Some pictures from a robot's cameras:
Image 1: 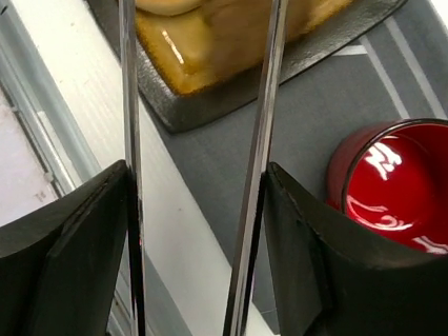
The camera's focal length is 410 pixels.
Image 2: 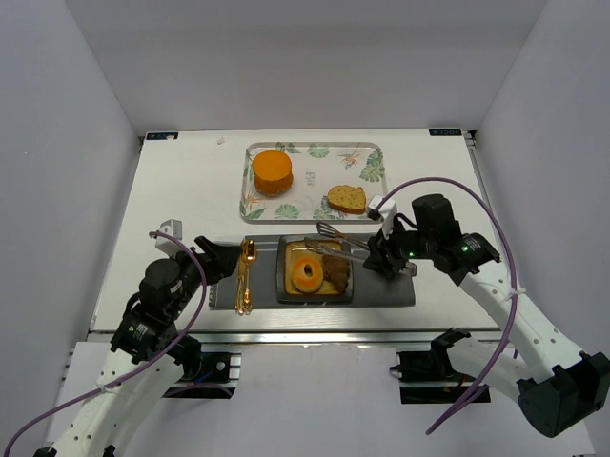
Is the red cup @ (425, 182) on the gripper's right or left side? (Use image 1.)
right

